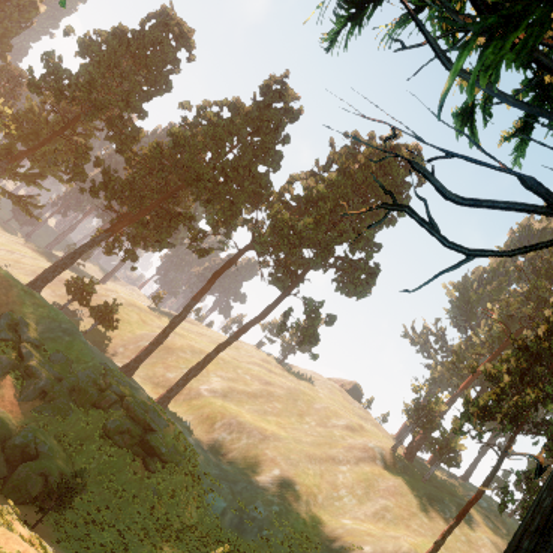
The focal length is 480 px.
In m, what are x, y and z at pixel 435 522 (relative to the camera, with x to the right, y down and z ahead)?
(15.86, 24.62, 43.56)

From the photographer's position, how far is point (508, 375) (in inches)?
1274

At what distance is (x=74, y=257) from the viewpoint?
43682 millimetres

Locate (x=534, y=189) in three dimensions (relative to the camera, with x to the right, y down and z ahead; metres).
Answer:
(2.77, -0.92, 4.91)

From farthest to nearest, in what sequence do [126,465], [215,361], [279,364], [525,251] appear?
1. [279,364]
2. [215,361]
3. [126,465]
4. [525,251]

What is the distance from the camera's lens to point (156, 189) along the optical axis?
51024mm

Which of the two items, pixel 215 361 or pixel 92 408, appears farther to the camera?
pixel 215 361

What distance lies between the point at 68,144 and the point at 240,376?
3485cm

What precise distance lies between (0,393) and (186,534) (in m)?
14.5

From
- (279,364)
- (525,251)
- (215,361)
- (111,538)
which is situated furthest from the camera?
(279,364)

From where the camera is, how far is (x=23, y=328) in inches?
1411

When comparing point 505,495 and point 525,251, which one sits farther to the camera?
point 505,495

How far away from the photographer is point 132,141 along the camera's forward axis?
2074 inches

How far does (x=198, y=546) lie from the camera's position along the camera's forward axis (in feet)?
95.1

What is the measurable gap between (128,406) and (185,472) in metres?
6.05

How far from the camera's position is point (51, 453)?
29086 millimetres

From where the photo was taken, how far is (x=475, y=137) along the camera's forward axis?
13203mm

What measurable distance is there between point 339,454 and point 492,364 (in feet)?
74.5

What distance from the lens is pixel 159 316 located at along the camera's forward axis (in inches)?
2817

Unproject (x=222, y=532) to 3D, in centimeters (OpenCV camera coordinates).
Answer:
(-360, 1774, 3202)

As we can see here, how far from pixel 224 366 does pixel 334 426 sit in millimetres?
15930

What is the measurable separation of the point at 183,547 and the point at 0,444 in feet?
38.9

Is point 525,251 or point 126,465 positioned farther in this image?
point 126,465
